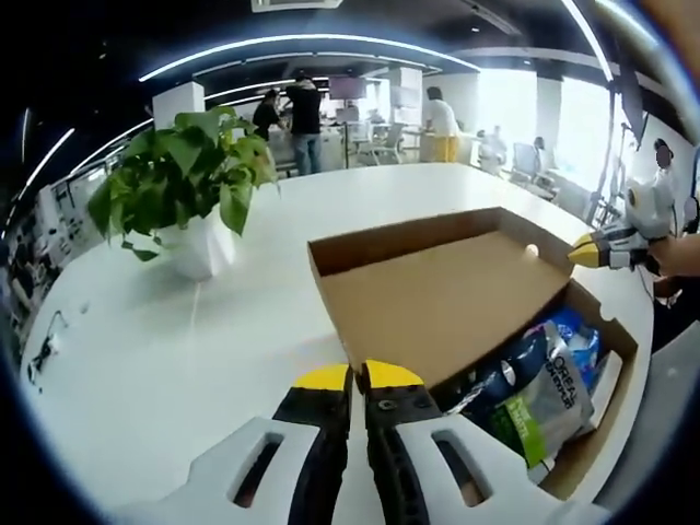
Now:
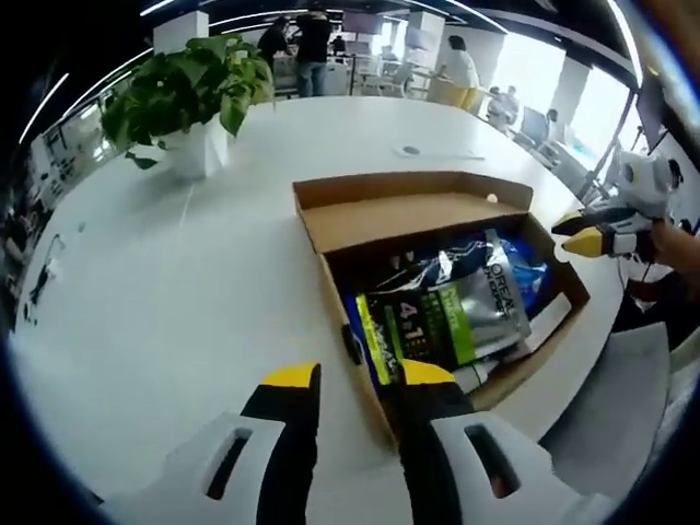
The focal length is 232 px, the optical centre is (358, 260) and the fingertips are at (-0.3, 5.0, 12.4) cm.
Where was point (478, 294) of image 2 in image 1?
[543, 394]
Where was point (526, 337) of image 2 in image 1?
[590, 416]
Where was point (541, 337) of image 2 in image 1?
[603, 407]
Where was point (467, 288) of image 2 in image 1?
[533, 392]
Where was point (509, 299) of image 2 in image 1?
[572, 387]
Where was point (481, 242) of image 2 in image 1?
[540, 338]
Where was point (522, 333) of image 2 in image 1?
[586, 413]
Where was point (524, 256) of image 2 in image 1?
[576, 331]
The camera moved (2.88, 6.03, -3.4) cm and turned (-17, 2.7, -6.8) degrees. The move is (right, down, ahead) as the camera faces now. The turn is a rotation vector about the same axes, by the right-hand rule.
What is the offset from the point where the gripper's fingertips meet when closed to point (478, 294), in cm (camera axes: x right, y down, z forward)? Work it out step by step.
Match in image 1: (543, 394)
Lens distortion: too large to triangulate
Depth ≈ 19.8 cm
Right of the camera ≈ 11.4 cm
Down from the camera ≈ 3.2 cm
Offset = (right, down, depth) - fingertips = (11.4, 3.2, 19.8) - (-0.3, 5.0, 12.4) = (11.7, -1.8, 7.4) cm
If I closed now, would that point be between the fingertips? no
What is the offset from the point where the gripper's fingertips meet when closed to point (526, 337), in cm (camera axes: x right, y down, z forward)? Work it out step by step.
Match in image 1: (590, 416)
Lens distortion: too large to triangulate
Depth ≈ 17.1 cm
Right of the camera ≈ 16.3 cm
Down from the camera ≈ 7.4 cm
Offset = (right, down, depth) - fingertips = (16.3, 7.4, 17.1) - (-0.3, 5.0, 12.4) = (16.6, 2.4, 4.7) cm
If I closed now, would that point be between the fingertips? no
